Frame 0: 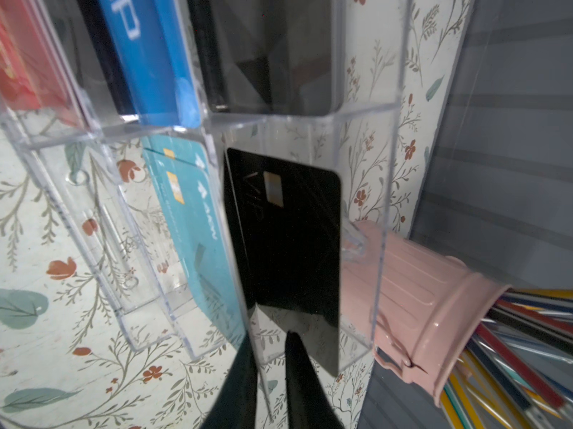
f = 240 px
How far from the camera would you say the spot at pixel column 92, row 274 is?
12.4 centimetres.
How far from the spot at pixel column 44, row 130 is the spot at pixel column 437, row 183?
37.8 centimetres.
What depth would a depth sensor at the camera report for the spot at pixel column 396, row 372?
18.6 centimetres.
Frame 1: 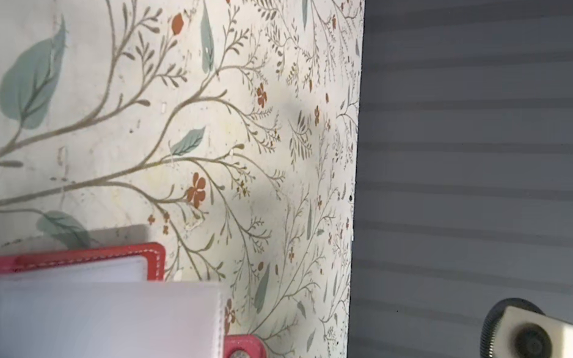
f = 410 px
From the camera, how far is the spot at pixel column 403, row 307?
61.1 centimetres.
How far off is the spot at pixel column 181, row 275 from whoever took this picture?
18.4 centimetres.
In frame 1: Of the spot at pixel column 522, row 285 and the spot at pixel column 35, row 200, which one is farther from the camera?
The spot at pixel column 522, row 285.
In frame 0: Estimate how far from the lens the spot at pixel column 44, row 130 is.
9.5 centimetres.
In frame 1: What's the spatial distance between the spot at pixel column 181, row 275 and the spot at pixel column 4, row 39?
11.3 centimetres.
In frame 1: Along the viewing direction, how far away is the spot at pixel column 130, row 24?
14.6 centimetres.
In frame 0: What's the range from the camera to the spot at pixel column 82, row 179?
10.8 centimetres.
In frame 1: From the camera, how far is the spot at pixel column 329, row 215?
44.7 centimetres.
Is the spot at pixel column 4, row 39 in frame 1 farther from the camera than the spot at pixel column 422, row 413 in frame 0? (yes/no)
No.
